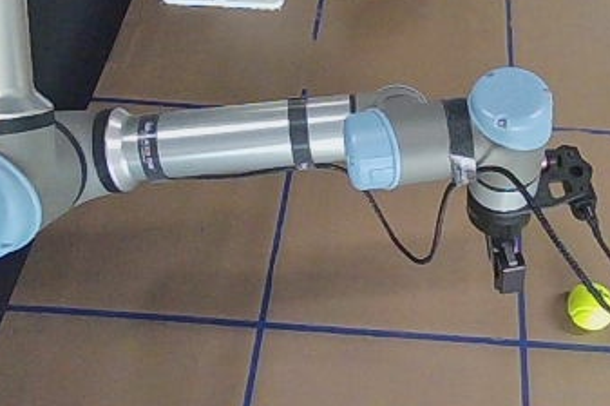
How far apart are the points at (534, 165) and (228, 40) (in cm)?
87.9
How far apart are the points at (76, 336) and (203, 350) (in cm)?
19.5
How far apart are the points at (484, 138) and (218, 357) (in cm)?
61.3
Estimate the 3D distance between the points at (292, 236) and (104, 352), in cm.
32.7
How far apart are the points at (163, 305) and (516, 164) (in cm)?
66.8
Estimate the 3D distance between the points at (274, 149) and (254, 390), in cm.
42.9
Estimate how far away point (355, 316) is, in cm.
102.9
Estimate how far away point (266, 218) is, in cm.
112.4
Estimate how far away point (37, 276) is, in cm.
106.1
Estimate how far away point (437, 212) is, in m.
1.131
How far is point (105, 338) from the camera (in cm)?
100.9
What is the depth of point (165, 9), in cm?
140.4
